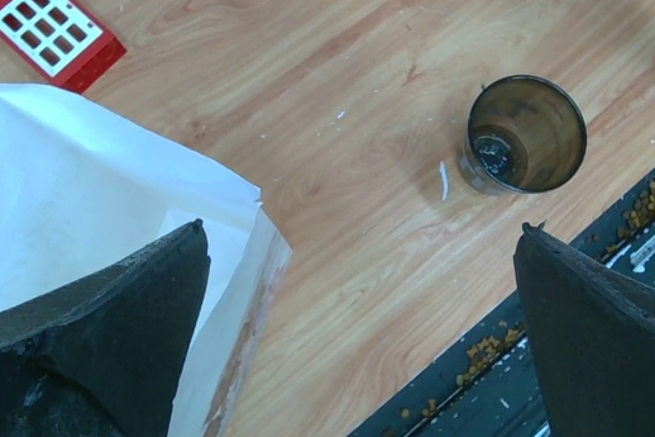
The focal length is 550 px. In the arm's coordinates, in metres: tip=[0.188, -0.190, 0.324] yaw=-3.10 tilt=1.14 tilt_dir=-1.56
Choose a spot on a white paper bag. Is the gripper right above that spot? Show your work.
White paper bag: pixel (48, 190)
Spot straight below the gripper: (336, 286)
Gap right in the picture ~ -0.116 m
Gap up in the picture ~ 0.024 m
Picture right, in the arm's axes = (cos(yaw), sin(yaw)) = (cos(-3.10), sin(-3.10)) = (-0.999, -0.042)
Picture up, in the arm's axes = (-sin(yaw), cos(yaw)) = (0.042, -0.999)
Move = gap right * picture right + gap up * picture up = -0.116 * (-0.999, -0.042) + 0.024 * (0.042, -0.999) = (0.117, -0.019) m
New position = tip + move = (0.188, -0.190) + (0.117, -0.019) = (0.305, -0.209) m
Length of the move = sqrt(0.117**2 + (-0.019)**2) = 0.119 m
Lined up (within 0.02 m)? 0.119 >= 0.02, so no
